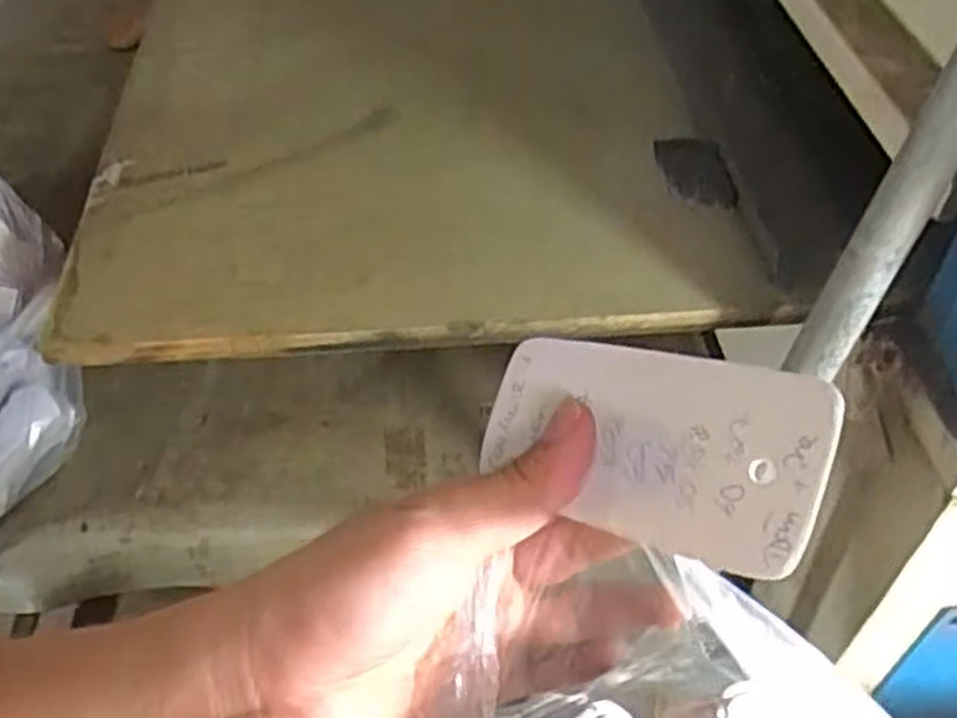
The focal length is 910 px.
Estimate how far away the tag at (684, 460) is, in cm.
25.5
